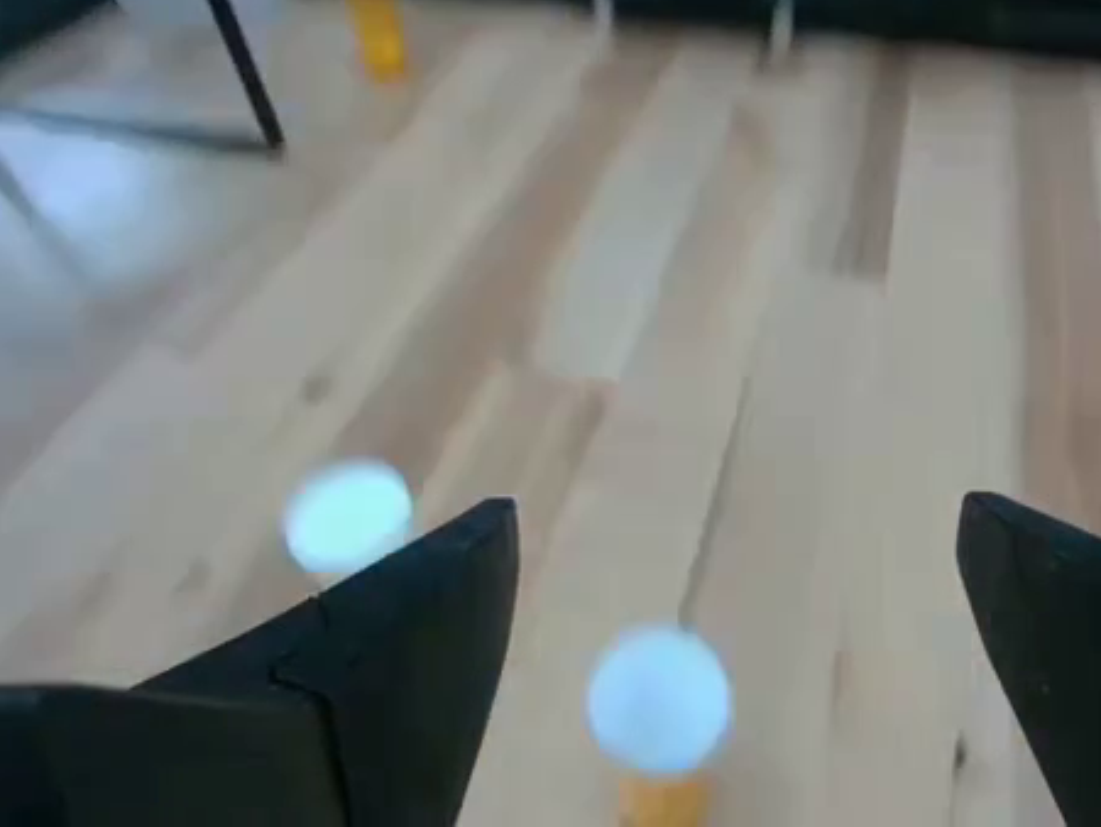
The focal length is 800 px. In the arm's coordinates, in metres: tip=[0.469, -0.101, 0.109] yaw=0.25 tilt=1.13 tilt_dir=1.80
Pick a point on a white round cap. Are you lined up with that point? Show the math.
White round cap: pixel (661, 705)
Spot straight below the gripper: (713, 688)
Error right in the picture ~ -0.009 m
Error up in the picture ~ -0.003 m
Picture right, in the arm's axes = (cos(yaw), sin(yaw)) = (cos(0.25), sin(0.25)) = (0.969, 0.247)
Picture up, in the arm's axes = (-sin(yaw), cos(yaw)) = (-0.247, 0.969)
Move = error right * picture right + error up * picture up = -0.009 * (0.969, 0.247) + (-0.003) * (-0.247, 0.969) = (-0.008, -0.005) m
Target = tip + move = (0.469, -0.101) + (-0.008, -0.005) = (0.461, -0.106) m
Length of the move = sqrt((-0.008)**2 + (-0.005)**2) = 0.009 m
Lined up (within 0.02 m)? 0.009 < 0.02, so yes
